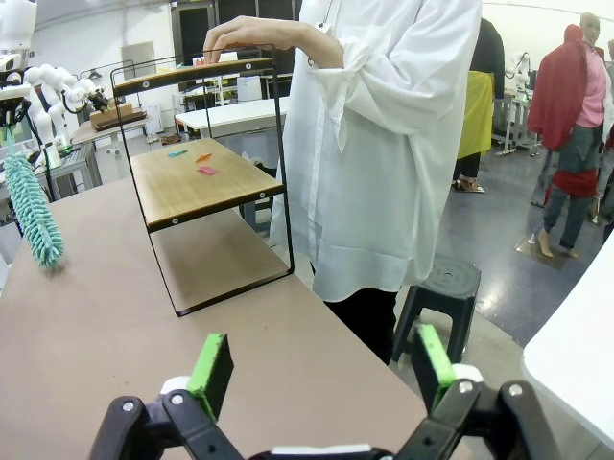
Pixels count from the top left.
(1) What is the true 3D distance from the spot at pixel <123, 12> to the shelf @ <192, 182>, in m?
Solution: 6.232 meters
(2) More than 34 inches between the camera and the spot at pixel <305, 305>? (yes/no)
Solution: no
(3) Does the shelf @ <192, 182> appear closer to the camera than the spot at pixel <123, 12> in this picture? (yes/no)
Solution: yes
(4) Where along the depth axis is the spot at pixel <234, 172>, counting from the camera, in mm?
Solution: 559 millimeters
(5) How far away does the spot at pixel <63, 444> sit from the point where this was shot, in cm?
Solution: 29.2 centimeters
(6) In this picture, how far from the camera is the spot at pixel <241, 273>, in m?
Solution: 0.592 meters
